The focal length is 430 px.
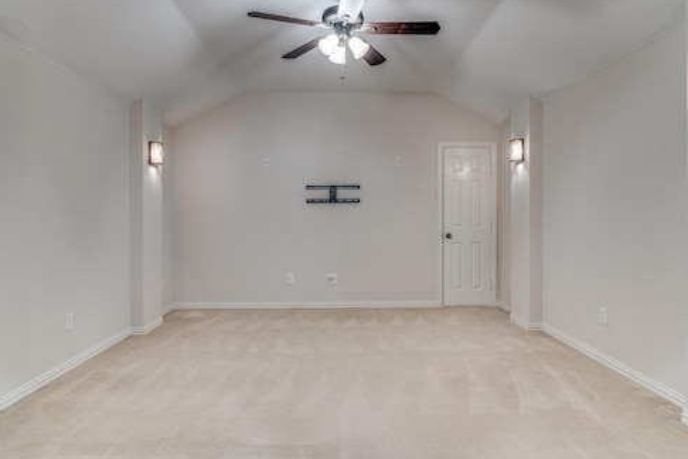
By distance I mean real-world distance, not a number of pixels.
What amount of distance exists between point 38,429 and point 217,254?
318cm

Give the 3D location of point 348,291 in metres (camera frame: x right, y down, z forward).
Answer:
(0.06, 0.78, 5.52)

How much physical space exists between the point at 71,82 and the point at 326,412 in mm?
3129

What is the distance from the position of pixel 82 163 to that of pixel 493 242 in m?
4.57

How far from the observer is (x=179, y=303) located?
5479mm

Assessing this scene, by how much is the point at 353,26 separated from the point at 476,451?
261 cm

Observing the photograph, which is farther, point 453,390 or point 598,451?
point 453,390

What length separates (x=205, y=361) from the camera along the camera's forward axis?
3513 mm

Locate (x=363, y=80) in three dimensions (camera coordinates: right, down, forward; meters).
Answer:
(0.22, -1.72, 4.96)

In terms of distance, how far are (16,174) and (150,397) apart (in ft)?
5.54

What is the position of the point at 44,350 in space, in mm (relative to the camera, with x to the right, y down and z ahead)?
(-2120, 854, 3057)

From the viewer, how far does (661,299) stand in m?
2.89

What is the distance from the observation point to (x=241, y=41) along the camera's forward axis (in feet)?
12.4

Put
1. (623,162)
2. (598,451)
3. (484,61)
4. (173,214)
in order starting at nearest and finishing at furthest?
(598,451)
(623,162)
(484,61)
(173,214)

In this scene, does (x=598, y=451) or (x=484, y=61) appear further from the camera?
(x=484, y=61)

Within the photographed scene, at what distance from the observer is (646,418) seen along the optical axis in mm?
2558

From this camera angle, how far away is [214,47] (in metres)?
3.88

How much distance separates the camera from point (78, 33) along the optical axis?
9.51 ft

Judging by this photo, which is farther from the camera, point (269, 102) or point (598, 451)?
point (269, 102)

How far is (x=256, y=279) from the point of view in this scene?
5480 millimetres

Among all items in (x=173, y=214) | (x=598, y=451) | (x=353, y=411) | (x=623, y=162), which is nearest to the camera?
(x=598, y=451)

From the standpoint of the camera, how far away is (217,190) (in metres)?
5.45

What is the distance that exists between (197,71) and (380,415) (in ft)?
11.6
